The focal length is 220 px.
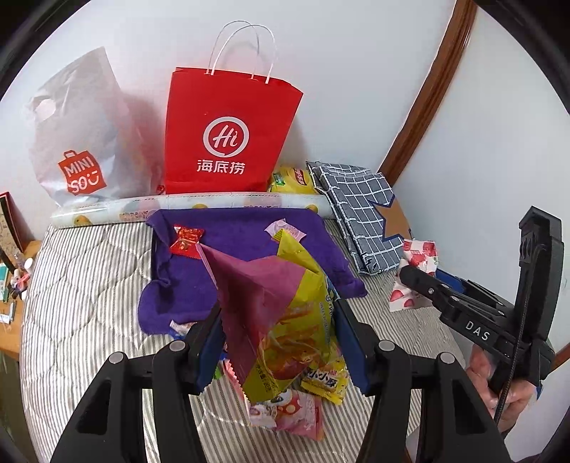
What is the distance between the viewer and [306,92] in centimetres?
42.2

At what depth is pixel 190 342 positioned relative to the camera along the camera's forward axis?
3.01 inches

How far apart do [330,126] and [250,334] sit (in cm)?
57.6

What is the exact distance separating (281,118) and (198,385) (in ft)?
1.31

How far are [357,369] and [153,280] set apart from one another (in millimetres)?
279

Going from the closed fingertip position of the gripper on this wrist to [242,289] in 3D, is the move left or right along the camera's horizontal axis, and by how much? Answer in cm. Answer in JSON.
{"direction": "left", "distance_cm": 1.8}

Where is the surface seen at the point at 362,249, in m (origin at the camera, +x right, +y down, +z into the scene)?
(0.167, 0.004, 0.432)

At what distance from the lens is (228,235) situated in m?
0.40

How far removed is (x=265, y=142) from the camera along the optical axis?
38.1 cm

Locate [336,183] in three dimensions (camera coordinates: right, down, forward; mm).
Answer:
(128, -150, 488)

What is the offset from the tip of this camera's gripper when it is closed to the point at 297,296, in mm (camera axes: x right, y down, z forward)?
(8, -12, -32)

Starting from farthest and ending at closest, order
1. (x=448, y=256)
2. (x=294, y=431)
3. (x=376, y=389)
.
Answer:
(x=448, y=256), (x=294, y=431), (x=376, y=389)

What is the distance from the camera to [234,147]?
14.67 inches

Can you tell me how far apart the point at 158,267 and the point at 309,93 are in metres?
0.49

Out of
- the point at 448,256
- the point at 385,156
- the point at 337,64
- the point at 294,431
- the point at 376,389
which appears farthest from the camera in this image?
the point at 385,156

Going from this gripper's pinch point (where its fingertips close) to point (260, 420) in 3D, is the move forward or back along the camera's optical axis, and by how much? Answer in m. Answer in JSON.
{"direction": "forward", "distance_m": 0.031}

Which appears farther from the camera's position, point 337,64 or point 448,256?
point 448,256

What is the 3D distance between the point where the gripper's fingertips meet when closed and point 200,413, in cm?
20.6

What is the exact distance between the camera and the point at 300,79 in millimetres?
391

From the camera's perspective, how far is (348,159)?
24.77 inches

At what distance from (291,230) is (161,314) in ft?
0.92

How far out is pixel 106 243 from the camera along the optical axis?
0.990 ft

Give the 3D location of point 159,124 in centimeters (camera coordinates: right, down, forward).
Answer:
(-26.0, -26.2, 35.8)

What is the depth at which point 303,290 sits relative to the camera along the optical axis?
0.10 metres

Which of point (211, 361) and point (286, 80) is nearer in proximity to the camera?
point (211, 361)

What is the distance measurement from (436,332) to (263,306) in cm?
51.7

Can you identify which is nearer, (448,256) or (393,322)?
(393,322)
